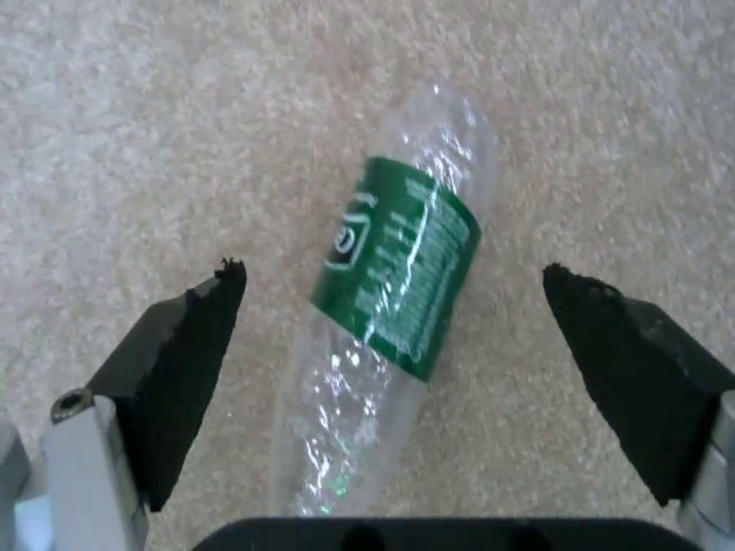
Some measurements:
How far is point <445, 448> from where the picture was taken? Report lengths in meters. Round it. The camera is separated from point <445, 448> by 0.19 meters.
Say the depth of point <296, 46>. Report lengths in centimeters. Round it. The depth of point <296, 46> is 23 centimeters.
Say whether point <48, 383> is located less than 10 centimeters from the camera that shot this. no
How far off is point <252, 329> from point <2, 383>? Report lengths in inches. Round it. Taking depth into account, point <2, 383> and point <252, 329> are 6 inches apart.
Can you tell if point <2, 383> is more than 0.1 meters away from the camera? yes
